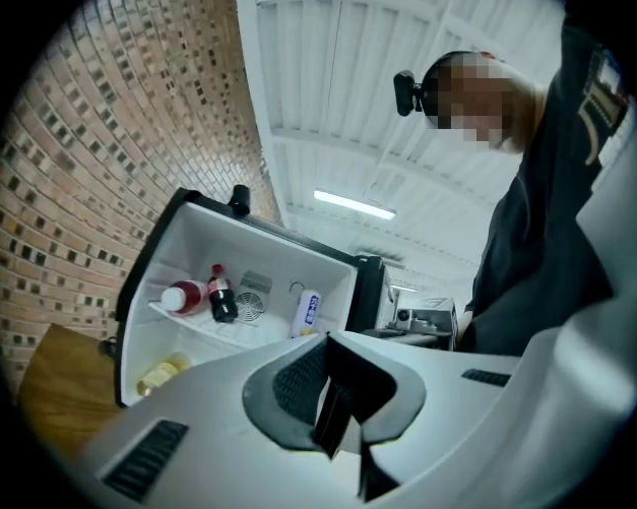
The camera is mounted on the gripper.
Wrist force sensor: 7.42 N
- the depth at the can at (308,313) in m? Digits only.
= 0.36
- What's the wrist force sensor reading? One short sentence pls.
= The wrist force sensor reads 7.42 N.
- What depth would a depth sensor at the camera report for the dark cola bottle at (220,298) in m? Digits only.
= 0.34
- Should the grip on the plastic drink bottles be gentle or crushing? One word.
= Gentle
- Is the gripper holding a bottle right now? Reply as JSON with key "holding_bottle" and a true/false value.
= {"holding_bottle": false}
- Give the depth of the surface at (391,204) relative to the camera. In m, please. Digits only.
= 2.45
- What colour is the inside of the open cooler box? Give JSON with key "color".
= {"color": "white"}
